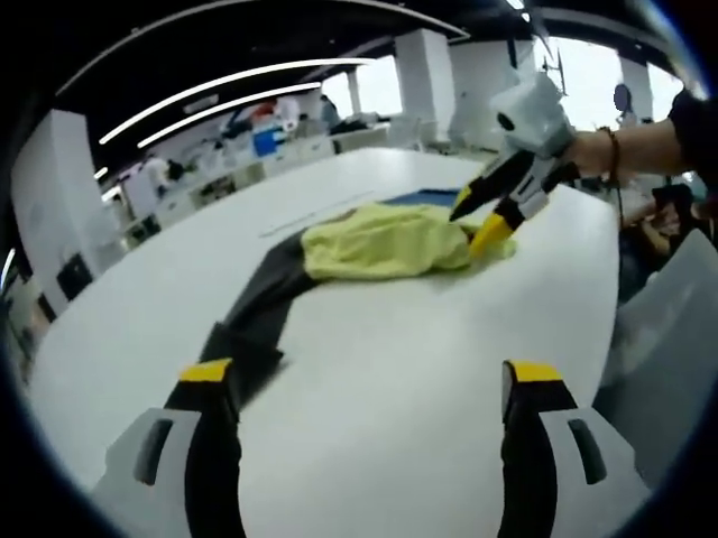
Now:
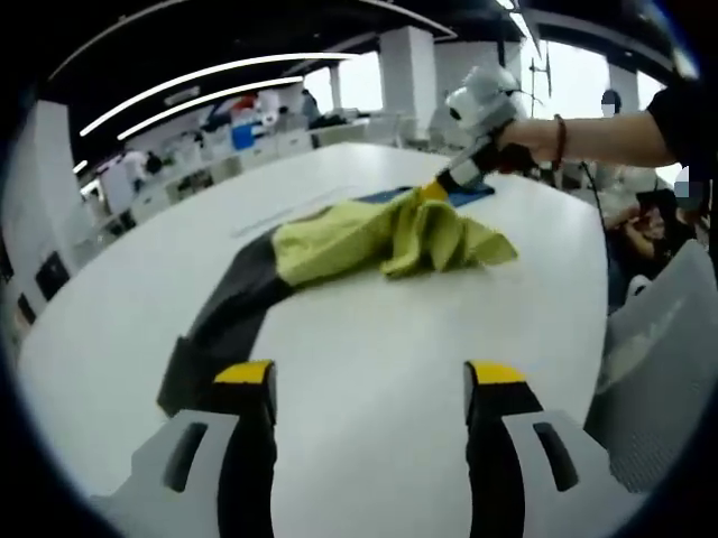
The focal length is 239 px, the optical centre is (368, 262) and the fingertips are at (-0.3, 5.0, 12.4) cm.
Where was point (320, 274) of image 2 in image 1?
[347, 269]
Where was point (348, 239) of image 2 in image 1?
[375, 239]
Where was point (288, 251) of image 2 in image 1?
[315, 250]
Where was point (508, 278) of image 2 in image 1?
[527, 275]
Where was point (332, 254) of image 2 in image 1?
[359, 253]
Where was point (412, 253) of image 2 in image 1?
[435, 252]
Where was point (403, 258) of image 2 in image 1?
[427, 256]
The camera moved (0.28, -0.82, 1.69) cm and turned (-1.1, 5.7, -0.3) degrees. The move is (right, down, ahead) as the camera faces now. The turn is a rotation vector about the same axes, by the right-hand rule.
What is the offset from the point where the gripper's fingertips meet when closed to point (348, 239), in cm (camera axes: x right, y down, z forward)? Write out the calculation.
Same point in image 1: (375, 239)
Lens distortion: small
Without the rotation = (375, 239) rotated by (1.1, -5.7, 0.3) degrees = (351, 234)
Shift in y = 234 - 239 = -5 px, too small to triangulate
Depth: about 27.8 cm
Right of the camera = (x - centre x) * depth / focal length = (348 - 368) * 27.8 / 239 = -2.3 cm
Down from the camera = (y - centre y) * depth / focal length = (239 - 262) * 27.8 / 239 = -2.7 cm
Offset = (right, down, depth) - fingertips = (-2.3, -2.7, 27.8) - (-0.3, 5.0, 12.4) = (-2.0, -7.7, 15.4) cm
Would closing now pinch that exact spot? no
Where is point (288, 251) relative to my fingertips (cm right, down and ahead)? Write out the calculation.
Same point in image 1: (315, 250)
Lens distortion: small
Without the rotation = (315, 250) rotated by (1.1, -5.7, 0.3) degrees = (289, 245)
Shift in y = 245 - 251 = -6 px, too small to triangulate
Depth: about 32.8 cm
Right of the camera: about -11.3 cm
Down from the camera: about -1.6 cm
Offset = (right, down, depth) - fingertips = (-11.3, -1.6, 32.8) - (-0.3, 5.0, 12.4) = (-11.0, -6.6, 20.4) cm
Would closing now pinch that exact spot? no
